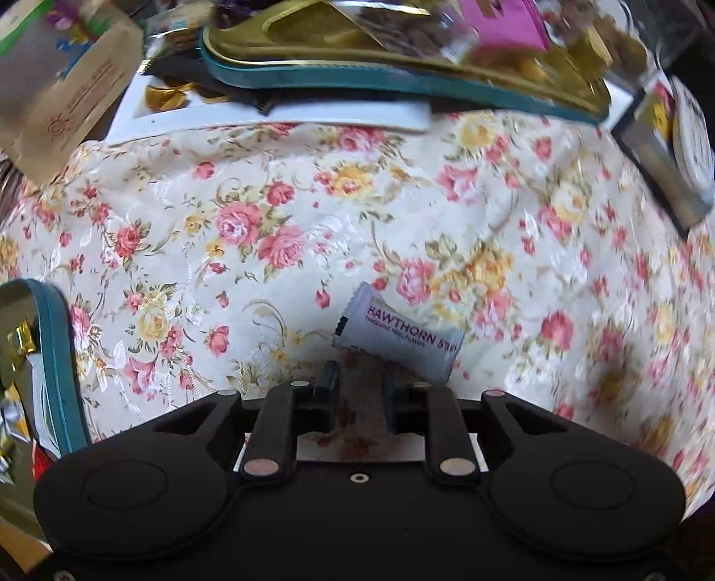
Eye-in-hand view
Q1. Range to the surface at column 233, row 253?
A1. Approx. 17.3 cm

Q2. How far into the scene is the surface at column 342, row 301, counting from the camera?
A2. Approx. 17.1 cm

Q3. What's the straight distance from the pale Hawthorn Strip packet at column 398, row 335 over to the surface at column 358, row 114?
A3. Approx. 12.4 cm

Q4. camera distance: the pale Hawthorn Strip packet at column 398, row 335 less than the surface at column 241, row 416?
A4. No

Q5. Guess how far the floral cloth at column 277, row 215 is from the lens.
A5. Approx. 17.7 cm

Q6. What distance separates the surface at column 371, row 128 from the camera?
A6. Approx. 17.6 cm

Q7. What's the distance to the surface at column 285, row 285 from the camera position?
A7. Approx. 17.1 cm

